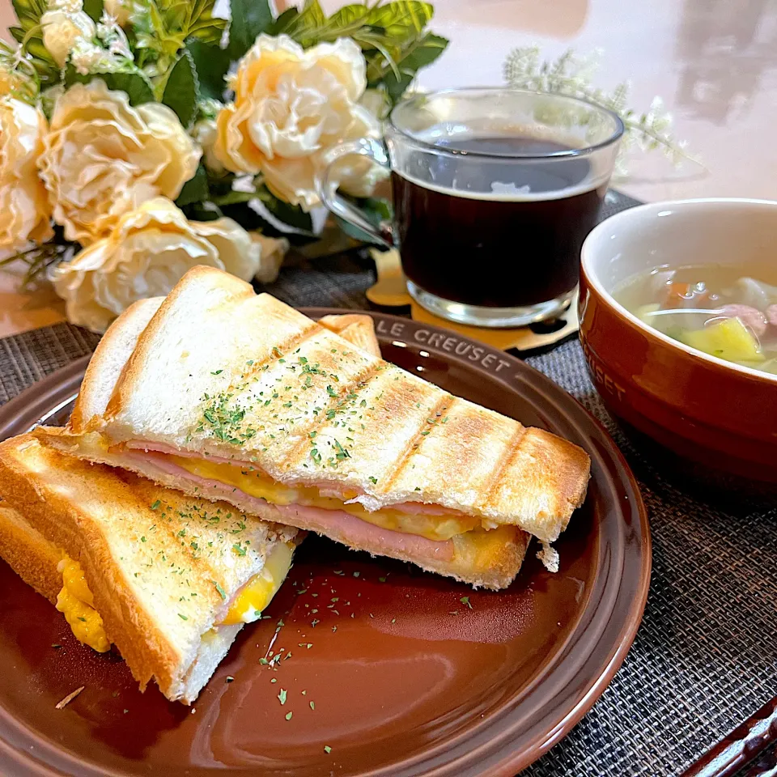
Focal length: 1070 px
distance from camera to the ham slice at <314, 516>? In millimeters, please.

316mm.

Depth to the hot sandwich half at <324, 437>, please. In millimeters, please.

314mm.

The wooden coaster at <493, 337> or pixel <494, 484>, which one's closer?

Pixel <494, 484>.

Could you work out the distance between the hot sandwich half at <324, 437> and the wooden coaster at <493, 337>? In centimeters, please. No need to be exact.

11cm.

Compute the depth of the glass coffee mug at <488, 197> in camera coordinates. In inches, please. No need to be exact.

15in.

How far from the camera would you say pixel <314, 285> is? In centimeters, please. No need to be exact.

45cm.

